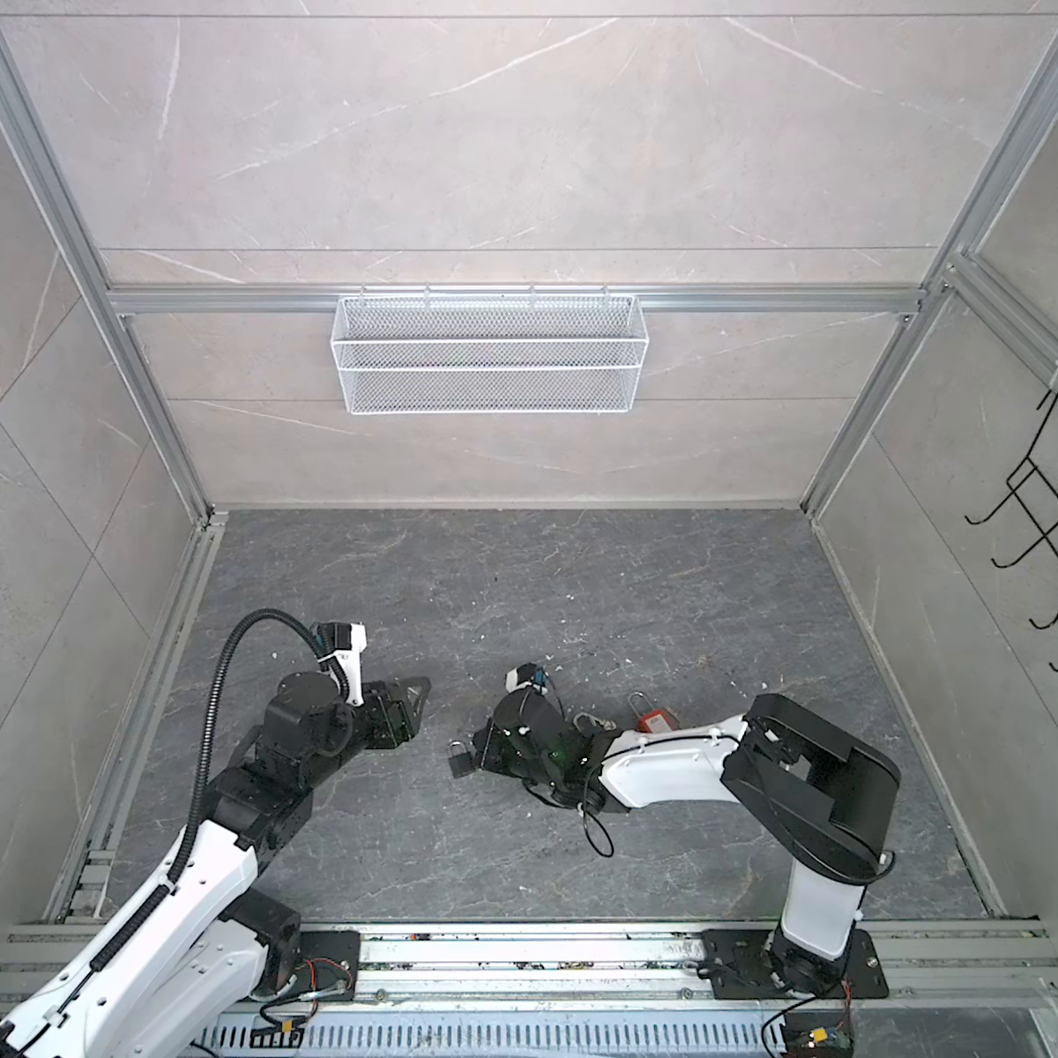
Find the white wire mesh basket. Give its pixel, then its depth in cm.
(396, 363), 102.3 cm
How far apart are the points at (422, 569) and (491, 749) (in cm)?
40.9
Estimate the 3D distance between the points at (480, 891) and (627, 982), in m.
0.195
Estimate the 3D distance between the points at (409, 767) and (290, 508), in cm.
57.7
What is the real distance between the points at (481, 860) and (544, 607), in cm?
41.7
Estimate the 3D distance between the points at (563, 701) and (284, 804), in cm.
51.0
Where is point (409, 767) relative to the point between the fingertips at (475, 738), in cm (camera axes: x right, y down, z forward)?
-9.3, 3.9, -0.9
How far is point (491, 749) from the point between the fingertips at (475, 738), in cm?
10.6
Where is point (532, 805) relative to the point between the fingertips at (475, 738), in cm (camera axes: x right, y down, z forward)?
7.8, 8.1, -3.9
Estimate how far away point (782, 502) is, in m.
1.271
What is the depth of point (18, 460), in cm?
78.2
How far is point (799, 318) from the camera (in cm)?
98.3
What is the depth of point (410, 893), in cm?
80.3
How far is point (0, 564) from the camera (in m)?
0.753
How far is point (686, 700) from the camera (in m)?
0.975
